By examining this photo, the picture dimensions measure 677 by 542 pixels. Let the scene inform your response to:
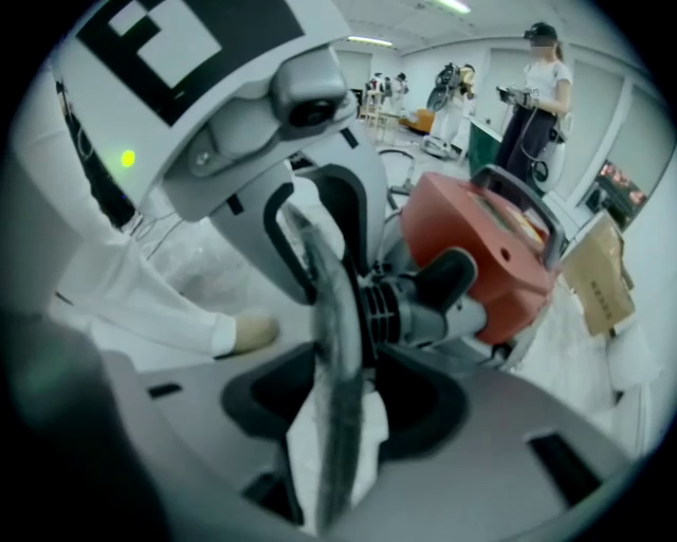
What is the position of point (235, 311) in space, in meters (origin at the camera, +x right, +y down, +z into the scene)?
(-0.366, 0.159, 0.475)

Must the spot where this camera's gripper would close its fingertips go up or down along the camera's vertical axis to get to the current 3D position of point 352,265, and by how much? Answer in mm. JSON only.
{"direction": "up", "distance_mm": 53}

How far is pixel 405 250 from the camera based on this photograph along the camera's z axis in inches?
6.38

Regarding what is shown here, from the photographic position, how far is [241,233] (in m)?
0.089

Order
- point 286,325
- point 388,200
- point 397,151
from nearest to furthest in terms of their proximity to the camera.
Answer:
point 286,325 < point 388,200 < point 397,151

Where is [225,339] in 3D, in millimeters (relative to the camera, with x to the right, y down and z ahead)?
(-311, 197, 347)

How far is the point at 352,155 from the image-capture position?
90mm

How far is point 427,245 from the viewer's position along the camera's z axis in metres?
0.135

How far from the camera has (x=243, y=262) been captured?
0.595 metres

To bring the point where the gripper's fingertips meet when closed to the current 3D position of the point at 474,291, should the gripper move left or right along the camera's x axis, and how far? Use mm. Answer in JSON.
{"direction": "right", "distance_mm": 111}

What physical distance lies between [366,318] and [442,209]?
11.1cm

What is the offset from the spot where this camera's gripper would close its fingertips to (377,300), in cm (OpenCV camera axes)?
(3.3, -2.8, 0.8)

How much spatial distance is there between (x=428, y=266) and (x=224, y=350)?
0.504 meters

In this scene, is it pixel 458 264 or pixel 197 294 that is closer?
pixel 458 264

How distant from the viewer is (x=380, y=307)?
11.0 centimetres

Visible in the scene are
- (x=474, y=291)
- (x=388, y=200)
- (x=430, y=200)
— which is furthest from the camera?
(x=388, y=200)

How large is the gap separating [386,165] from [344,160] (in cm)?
155.2

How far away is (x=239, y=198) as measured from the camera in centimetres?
8.0

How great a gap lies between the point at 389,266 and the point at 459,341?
10.9cm

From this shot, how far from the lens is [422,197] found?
14.6 cm

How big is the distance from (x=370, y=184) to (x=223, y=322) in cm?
48.7

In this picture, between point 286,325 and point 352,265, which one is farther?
point 286,325

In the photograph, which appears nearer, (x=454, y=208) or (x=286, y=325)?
(x=454, y=208)

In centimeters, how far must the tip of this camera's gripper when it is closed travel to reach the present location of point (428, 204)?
14.5

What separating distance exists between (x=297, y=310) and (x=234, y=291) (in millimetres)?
257

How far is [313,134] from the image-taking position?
0.242ft

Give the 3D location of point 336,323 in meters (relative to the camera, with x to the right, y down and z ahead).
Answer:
(-0.004, 0.040, 0.106)
